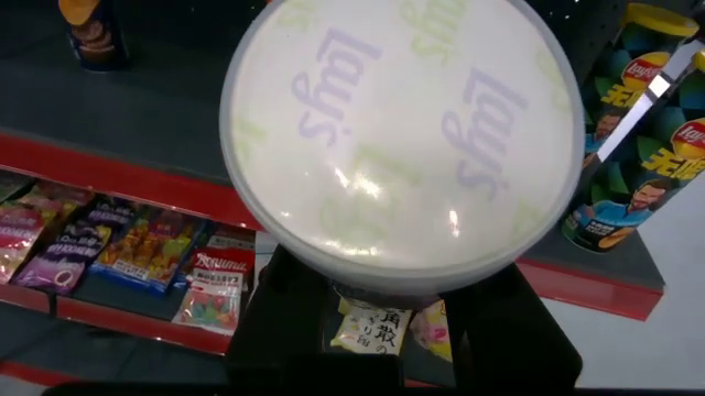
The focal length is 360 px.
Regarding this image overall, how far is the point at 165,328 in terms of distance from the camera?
2.315 feet

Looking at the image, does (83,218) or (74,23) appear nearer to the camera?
(74,23)

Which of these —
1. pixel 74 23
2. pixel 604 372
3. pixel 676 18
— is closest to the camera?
pixel 676 18

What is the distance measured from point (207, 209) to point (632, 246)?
1.602ft

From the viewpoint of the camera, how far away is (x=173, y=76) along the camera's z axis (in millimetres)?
547

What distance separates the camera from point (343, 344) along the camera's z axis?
0.700 metres

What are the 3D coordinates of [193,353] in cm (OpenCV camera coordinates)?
(-43.6, 43.3, 101.2)

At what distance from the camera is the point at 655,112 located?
1.089 ft

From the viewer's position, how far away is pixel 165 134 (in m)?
0.446

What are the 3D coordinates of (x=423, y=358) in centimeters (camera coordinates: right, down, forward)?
(14.7, 32.2, 73.0)

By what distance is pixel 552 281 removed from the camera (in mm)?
401

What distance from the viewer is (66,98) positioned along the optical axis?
473mm

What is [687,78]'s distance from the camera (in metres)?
0.303

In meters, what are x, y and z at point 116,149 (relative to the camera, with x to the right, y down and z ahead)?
(-0.266, -0.056, 0.414)

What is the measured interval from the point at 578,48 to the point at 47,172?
28.08 inches

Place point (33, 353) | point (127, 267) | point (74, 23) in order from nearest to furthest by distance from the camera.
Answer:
point (74, 23), point (127, 267), point (33, 353)

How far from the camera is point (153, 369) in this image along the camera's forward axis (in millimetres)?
985

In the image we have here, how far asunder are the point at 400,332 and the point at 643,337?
51.66 inches

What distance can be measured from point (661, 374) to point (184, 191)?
177.8 cm

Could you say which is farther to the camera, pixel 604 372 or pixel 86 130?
pixel 604 372

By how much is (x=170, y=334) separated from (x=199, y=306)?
78mm

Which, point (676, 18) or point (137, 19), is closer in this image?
point (676, 18)

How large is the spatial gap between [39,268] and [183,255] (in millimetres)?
271
